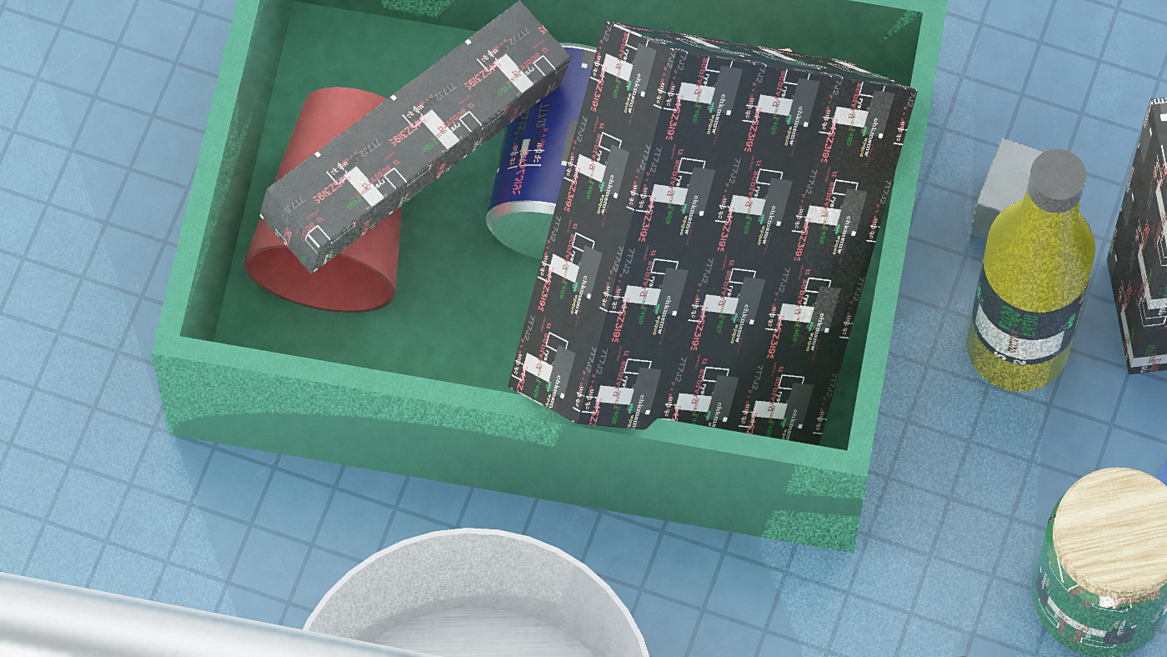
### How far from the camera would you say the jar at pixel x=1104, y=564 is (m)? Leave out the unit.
2.41

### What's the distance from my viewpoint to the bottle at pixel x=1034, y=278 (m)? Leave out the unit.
2.43

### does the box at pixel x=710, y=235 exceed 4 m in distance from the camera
no

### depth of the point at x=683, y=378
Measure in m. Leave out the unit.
2.43

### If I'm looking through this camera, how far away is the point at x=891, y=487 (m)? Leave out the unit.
2.54

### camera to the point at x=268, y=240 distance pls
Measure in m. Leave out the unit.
2.51

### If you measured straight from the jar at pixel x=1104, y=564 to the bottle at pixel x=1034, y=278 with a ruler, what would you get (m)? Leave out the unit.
0.16

